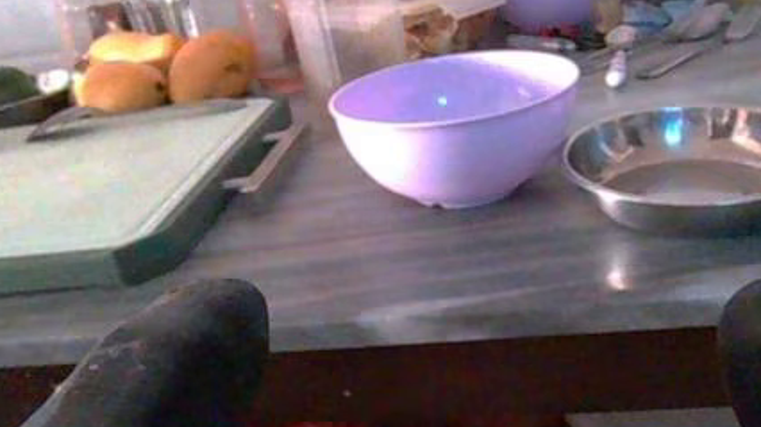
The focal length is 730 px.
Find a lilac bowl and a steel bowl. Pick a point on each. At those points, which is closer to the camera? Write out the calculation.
Lilac bowl: at (449, 131), depth ≈ 34.8 cm
Steel bowl: at (699, 170), depth ≈ 39.3 cm
Comparison: 34.8 < 39.3
Answer: lilac bowl
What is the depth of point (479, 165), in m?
0.36
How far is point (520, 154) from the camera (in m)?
0.37
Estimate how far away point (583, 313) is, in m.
0.31
